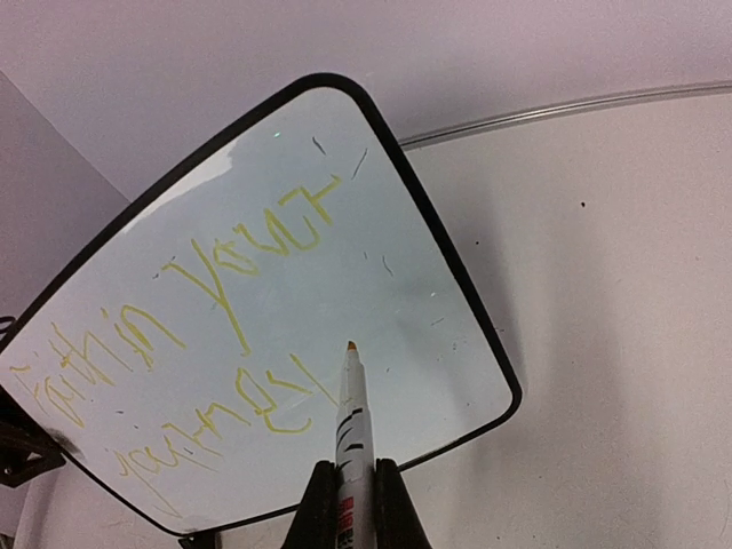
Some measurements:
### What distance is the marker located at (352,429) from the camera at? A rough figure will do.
Around 10 cm.

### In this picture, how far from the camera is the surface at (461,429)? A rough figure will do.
21 cm or so.

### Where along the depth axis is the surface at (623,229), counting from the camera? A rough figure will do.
26 cm or so.

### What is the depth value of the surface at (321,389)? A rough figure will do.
I'd say 20 cm.

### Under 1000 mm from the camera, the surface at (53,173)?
yep

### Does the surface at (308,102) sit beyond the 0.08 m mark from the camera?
yep

